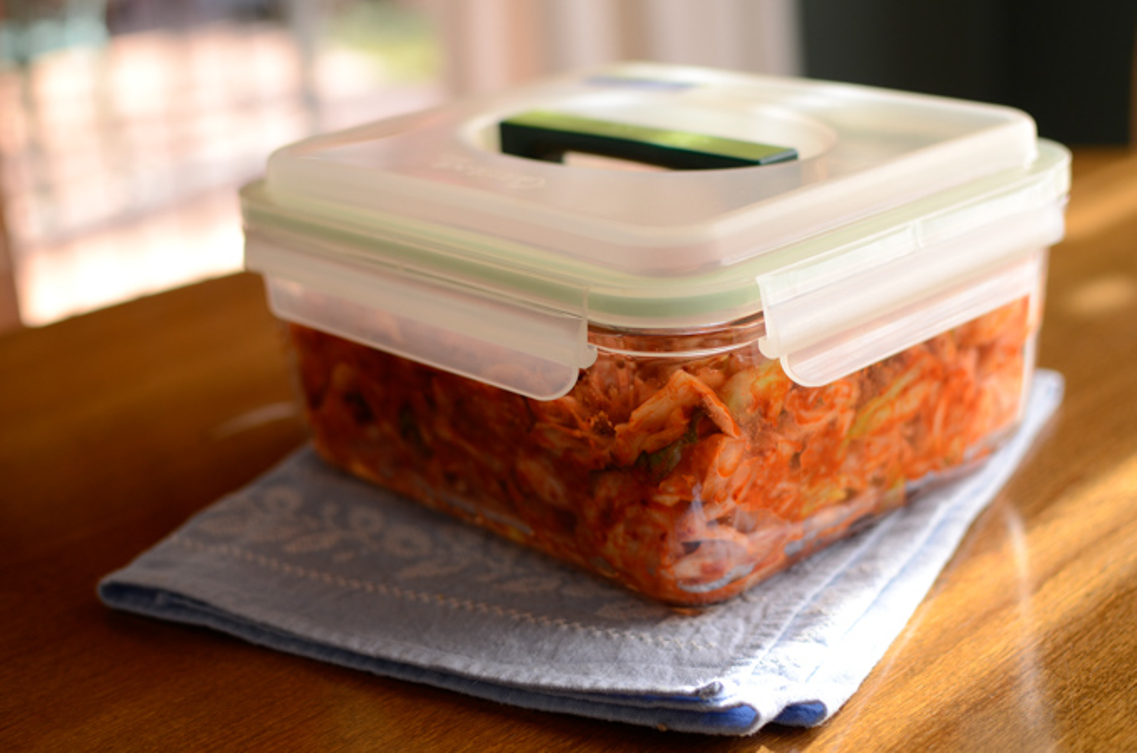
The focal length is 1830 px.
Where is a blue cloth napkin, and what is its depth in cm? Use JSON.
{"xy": [541, 606], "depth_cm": 61.2}
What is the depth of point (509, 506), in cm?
64.2
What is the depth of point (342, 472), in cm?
71.3
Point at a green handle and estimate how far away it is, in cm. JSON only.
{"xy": [630, 144], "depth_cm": 67.5}
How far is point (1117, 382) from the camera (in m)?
0.75
